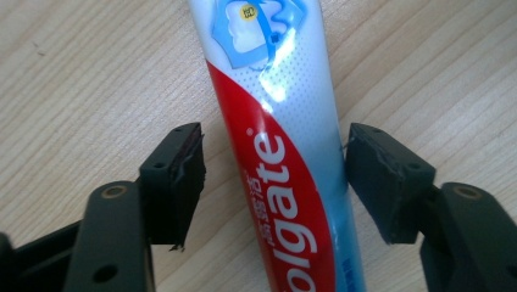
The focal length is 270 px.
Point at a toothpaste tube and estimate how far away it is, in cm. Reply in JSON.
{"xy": [262, 37], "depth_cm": 8.0}
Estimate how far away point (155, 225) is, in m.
0.075
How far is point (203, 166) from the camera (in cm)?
9.8
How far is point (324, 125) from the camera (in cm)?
8.0
